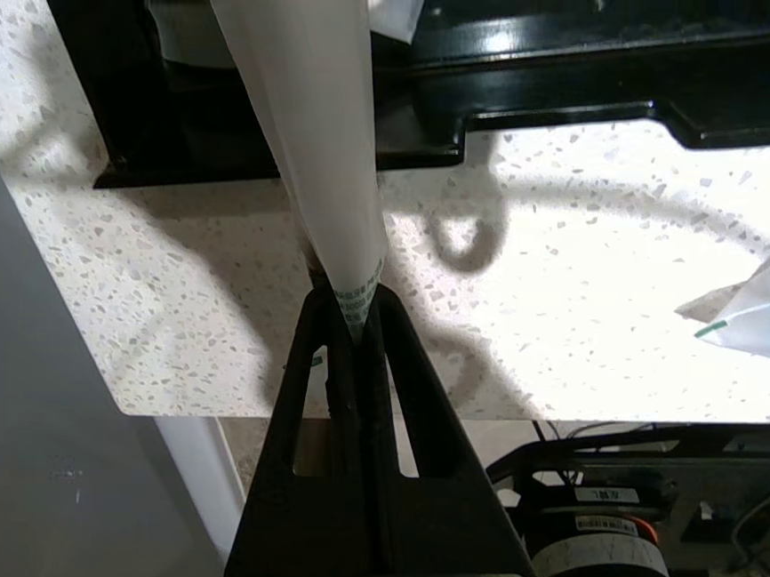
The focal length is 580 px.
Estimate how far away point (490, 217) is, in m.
0.189
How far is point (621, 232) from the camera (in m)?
0.188
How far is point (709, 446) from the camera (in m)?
0.375
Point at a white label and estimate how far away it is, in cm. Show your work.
Pixel: (589, 494)
Endpoints: (575, 495), (637, 495)
Apparent size = 637 − 575 = 62 px
True size ≈ 4.1 cm
Depth = focal length × true size ÷ apparent size = 580 × 4.1 ÷ 62 = 38.4 cm
